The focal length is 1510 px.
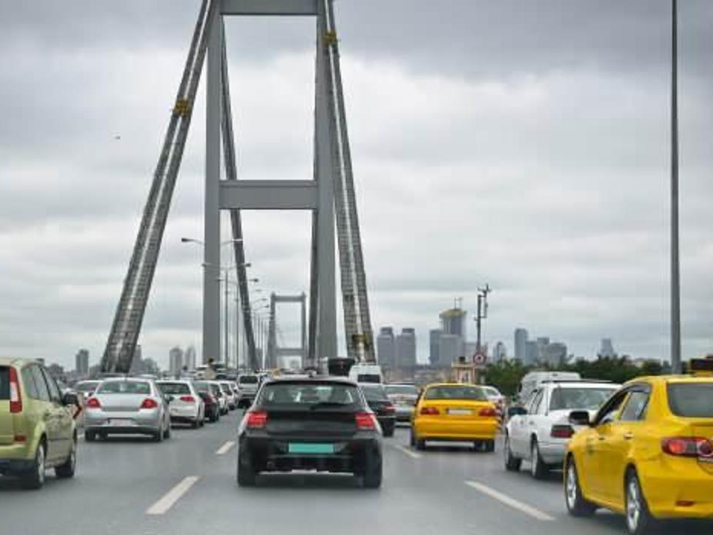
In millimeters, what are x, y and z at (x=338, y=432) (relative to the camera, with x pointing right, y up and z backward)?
(-224, -2034, -18564)

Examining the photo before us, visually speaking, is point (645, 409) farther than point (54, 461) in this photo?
No

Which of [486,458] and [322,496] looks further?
[486,458]

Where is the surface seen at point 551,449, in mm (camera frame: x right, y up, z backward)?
(2672, -2501, -20772)

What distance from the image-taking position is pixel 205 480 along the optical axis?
19.7 m

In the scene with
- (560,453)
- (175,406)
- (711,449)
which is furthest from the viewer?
(175,406)

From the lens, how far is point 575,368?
77.2m

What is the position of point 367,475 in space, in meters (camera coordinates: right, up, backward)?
(0.13, -2.56, -18.62)

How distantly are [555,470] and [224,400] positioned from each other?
40.2m

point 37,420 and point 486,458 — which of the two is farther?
point 486,458

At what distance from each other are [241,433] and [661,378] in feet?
21.4

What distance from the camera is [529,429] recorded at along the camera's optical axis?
864 inches

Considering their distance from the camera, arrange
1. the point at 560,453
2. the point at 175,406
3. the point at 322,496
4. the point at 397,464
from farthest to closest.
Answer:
the point at 175,406 → the point at 397,464 → the point at 560,453 → the point at 322,496

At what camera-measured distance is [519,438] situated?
22.8 meters

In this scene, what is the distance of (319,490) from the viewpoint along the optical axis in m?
18.3

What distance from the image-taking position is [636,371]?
228 feet

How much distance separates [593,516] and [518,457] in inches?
308

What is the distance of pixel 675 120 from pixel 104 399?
45.3 feet

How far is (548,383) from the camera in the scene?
2264 centimetres

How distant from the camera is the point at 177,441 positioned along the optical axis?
32870mm

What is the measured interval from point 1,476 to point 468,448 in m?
14.3

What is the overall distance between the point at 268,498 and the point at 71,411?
5.51 metres

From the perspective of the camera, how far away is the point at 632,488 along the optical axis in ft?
42.9
